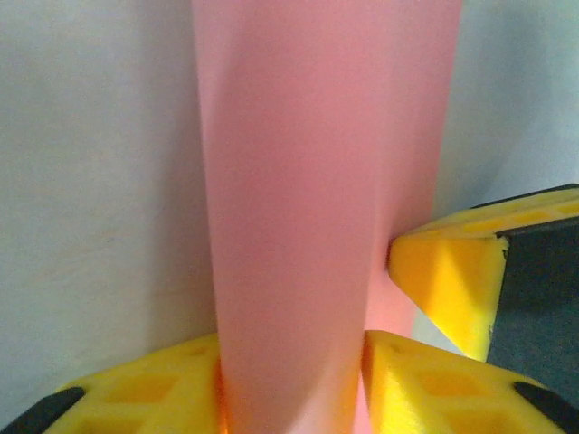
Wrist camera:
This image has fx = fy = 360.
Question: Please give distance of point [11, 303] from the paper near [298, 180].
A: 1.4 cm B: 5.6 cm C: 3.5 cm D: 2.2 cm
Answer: B

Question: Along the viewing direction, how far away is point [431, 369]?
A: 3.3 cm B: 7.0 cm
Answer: B

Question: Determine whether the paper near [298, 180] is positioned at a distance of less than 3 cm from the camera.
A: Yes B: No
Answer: B

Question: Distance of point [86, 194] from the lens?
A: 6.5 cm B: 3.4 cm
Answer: A

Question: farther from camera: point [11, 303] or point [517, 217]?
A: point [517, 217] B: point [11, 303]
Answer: A

